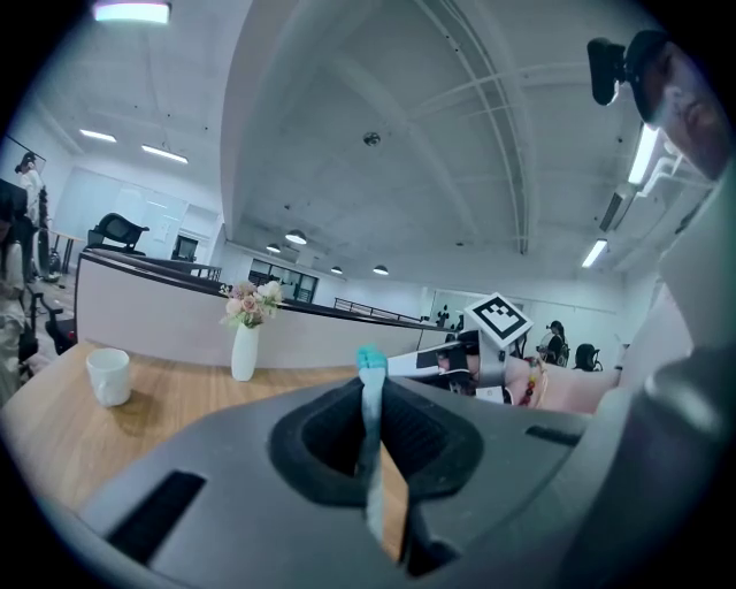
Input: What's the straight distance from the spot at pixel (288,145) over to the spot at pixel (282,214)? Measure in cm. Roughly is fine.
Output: 247 cm
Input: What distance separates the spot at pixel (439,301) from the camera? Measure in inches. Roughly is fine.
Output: 208 in
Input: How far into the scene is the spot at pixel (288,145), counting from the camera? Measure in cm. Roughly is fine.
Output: 215 cm
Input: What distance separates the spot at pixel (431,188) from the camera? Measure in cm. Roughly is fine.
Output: 273 cm
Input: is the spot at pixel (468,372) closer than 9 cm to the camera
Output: nope
